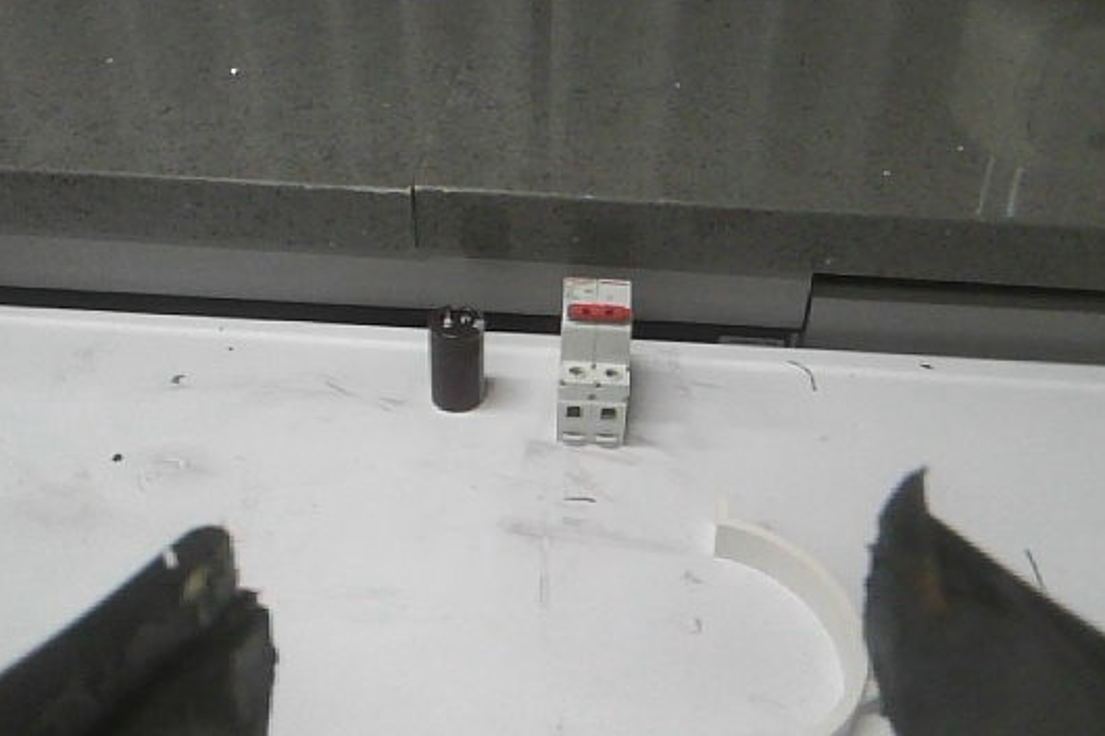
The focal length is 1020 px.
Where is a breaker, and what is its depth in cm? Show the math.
Pixel: (591, 393)
Endpoints: (590, 440), (600, 280)
Span in pixels = sqrt((600 - 590)**2 + (440 - 280)**2) = 160 px
Actual span ~ 8.3 cm
Distance = focal length * actual span / span in pixels = 1020 * 8.3 / 160 = 52.9 cm
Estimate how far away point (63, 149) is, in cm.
58.8
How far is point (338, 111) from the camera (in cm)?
64.0
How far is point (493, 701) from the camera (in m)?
0.41
